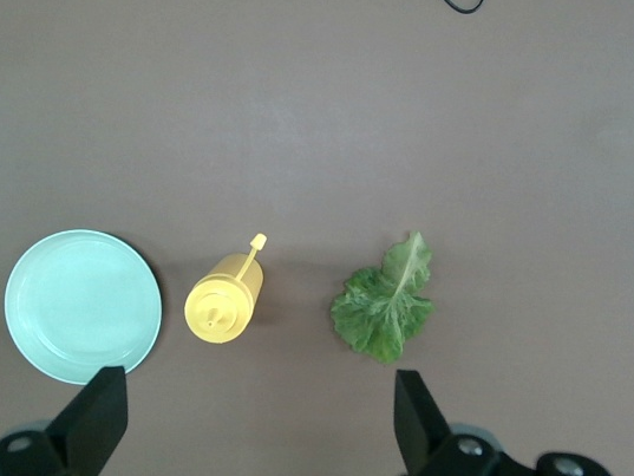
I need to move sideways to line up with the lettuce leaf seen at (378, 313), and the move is 11.9 centimeters right.
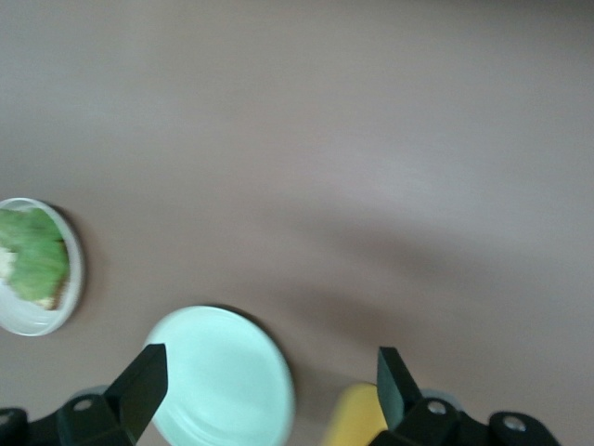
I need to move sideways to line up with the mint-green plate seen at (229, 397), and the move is 7.2 centimeters left.
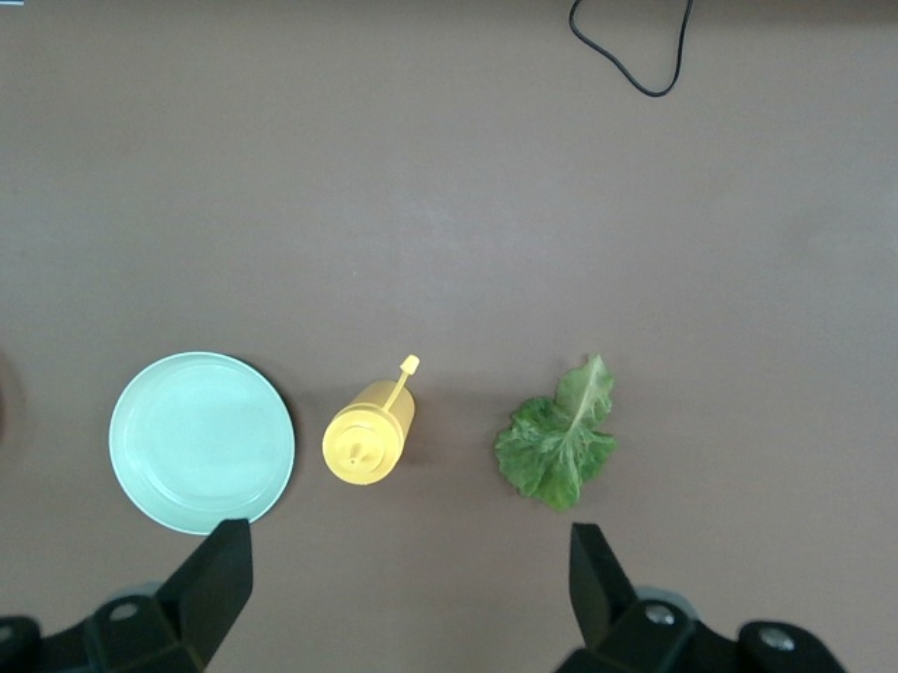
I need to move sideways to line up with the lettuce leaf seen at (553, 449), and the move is 12.3 centimeters right.
